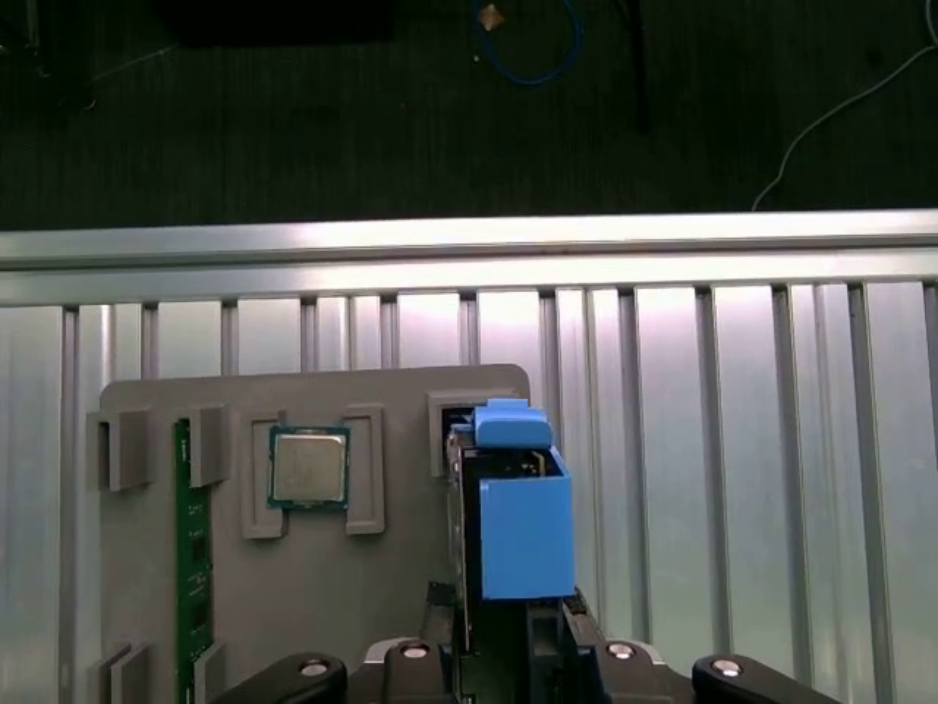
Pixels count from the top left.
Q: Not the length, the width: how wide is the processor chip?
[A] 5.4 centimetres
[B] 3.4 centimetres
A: B
